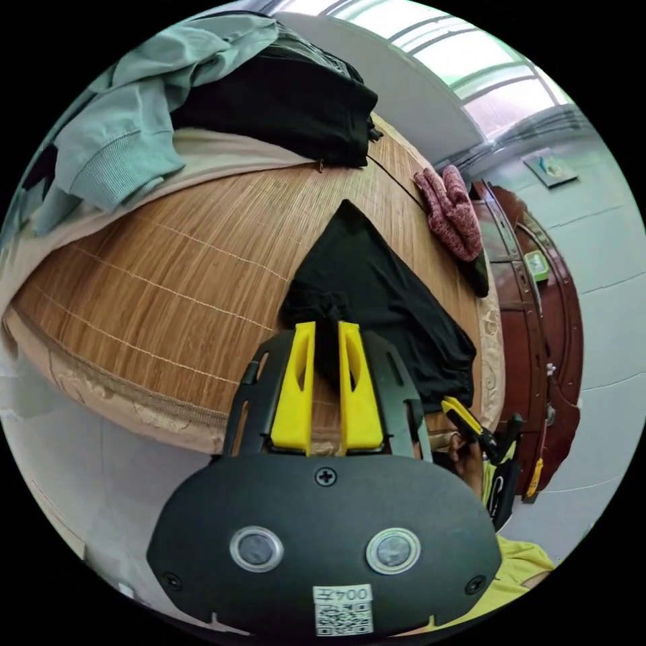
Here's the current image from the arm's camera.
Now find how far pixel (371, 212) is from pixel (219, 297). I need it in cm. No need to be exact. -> 39
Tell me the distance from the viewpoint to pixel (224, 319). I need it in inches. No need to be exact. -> 7
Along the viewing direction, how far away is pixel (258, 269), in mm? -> 223
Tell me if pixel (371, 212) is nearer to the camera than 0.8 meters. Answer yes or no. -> yes
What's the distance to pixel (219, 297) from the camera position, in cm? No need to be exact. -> 19
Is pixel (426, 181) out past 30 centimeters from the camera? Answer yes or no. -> yes
